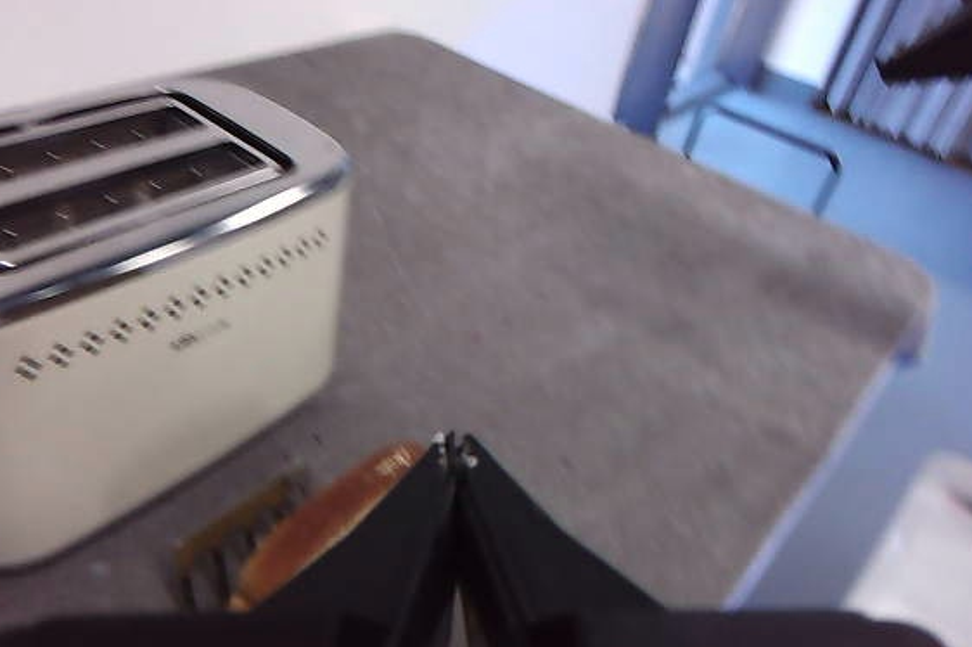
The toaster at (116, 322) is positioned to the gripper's left.
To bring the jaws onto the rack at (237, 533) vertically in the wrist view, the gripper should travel 8 inches down.
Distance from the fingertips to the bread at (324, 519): 7 inches.
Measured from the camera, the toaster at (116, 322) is 13 inches away.
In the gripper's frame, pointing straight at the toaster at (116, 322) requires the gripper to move down.
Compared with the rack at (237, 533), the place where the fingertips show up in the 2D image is higher.
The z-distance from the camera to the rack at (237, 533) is 17 inches.
